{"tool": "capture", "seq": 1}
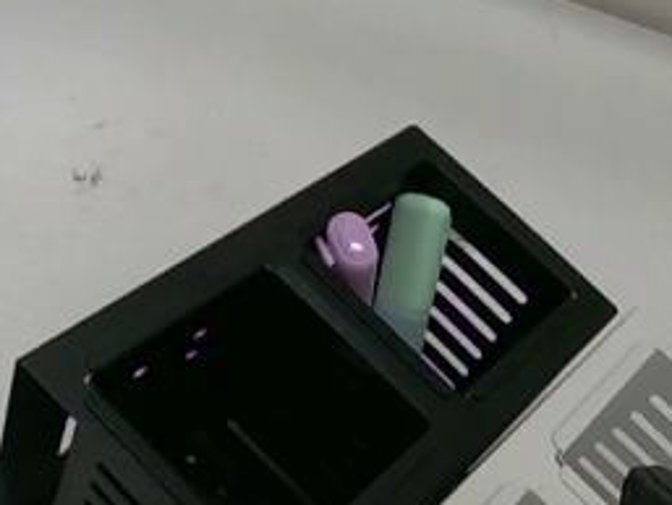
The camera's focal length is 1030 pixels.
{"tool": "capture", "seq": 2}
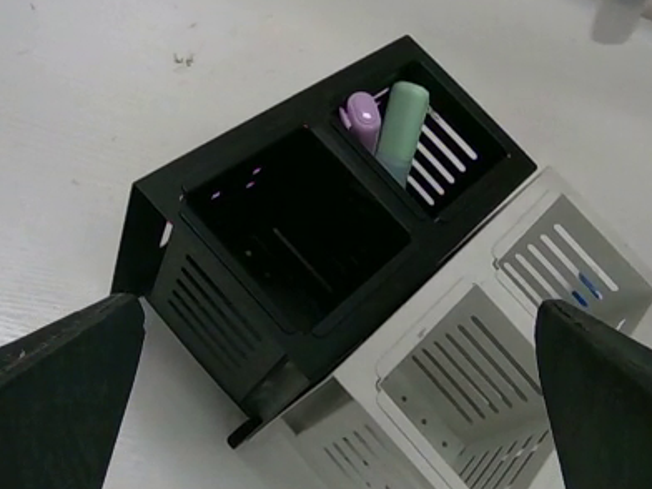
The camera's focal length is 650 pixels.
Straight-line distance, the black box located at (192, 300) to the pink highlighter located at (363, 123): 4.6 inches.
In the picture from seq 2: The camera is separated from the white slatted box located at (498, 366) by 12.5 inches.
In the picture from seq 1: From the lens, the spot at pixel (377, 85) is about 24.2 inches away.
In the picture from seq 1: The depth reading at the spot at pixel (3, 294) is 17.3 inches.
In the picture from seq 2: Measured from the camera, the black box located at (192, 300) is 12.1 inches away.
